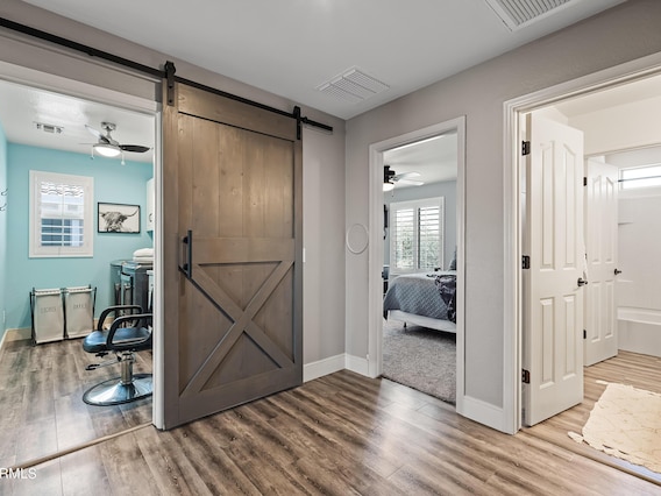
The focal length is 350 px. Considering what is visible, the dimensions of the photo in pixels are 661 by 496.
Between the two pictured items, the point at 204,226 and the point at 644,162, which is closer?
the point at 204,226

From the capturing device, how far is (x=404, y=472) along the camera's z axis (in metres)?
1.93

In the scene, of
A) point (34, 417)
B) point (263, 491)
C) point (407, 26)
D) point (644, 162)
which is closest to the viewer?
point (263, 491)

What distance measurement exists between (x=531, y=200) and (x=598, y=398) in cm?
179

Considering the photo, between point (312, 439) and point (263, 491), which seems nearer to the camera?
point (263, 491)

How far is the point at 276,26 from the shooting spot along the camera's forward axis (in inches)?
83.0

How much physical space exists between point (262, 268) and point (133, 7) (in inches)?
74.3

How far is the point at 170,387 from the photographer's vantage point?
2.36m

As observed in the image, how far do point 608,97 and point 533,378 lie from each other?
2.66 m

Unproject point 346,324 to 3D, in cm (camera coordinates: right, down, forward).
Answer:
(16, 80, 363)

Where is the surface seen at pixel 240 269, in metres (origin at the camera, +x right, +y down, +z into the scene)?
(-0.73, 0.17, 2.77)

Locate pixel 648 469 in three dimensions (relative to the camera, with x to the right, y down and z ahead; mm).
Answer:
(1776, 1238, 1954)

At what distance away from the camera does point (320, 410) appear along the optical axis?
105 inches

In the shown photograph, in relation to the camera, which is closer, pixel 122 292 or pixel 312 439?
pixel 312 439

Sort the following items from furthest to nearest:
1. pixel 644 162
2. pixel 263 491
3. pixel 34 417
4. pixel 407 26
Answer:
pixel 644 162
pixel 34 417
pixel 407 26
pixel 263 491

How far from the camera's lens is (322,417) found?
101 inches

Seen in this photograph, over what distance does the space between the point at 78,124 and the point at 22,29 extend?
2.25 meters

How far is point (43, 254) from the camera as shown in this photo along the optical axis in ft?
15.4

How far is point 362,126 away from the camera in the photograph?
3.47 m

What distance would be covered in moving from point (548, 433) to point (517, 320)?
77 cm

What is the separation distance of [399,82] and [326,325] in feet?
7.54

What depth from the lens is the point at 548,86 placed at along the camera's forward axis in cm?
220

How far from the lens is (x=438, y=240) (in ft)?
25.2
